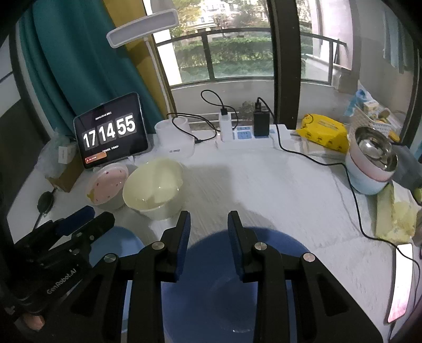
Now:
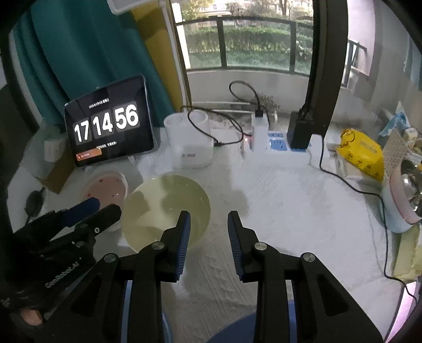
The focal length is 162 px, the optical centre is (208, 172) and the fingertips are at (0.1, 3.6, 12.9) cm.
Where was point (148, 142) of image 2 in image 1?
[144, 144]
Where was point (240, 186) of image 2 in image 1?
[215, 169]
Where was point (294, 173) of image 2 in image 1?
[259, 155]
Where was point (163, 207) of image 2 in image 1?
[155, 187]
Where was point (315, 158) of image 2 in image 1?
[276, 141]
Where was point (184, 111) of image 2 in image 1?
[169, 118]
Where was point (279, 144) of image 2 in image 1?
[245, 134]
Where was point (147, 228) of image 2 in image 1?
[143, 202]
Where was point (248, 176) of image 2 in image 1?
[221, 161]
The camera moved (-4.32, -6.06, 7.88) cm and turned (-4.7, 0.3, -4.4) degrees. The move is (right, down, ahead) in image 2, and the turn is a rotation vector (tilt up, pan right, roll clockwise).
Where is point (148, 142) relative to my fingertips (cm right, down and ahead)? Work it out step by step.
In image 1: (144, 144)
Lens distortion: too large to triangulate
Depth by eye ≈ 33.2 cm
Right of the camera ≈ -13.0 cm
Down from the camera ≈ -6.4 cm
Offset = (right, down, depth) - fingertips = (-13.0, -6.4, 33.2) - (0.1, 3.6, 12.9) = (-13.1, -10.0, 20.3) cm
Between the fingers? no
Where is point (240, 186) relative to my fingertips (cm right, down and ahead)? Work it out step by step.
In image 1: (215, 169)
Lens distortion: small
Corrected for the turn = (215, 169) rotated by (4.7, -0.3, 4.4) degrees = (215, 156)
Parallax in y = 156 - 186 = -30 px
Pixels from centre = 156 - 172 = -16 px
Depth = (focal length × move down - pixels from centre × move ahead) / parallax = (162 × (-6.06) - (-16) × 7.88) / (-30) = (-981.72 - (-126.08)) / (-30) = -855.64 / (-30) = 28.5 cm
Right of the camera = (x - centre x) × depth / focal length = (240 - 208) × 28.5 / 162 = 5.6 cm
Down from the camera = (y - centre y) × depth / focal length = (186 - 172) × 28.5 / 162 = 2.5 cm
Offset = (right, down, depth) - fingertips = (5.6, 2.5, 28.5) - (0.1, 3.6, 12.9) = (5.5, -1.1, 15.6) cm
Between the fingers? no
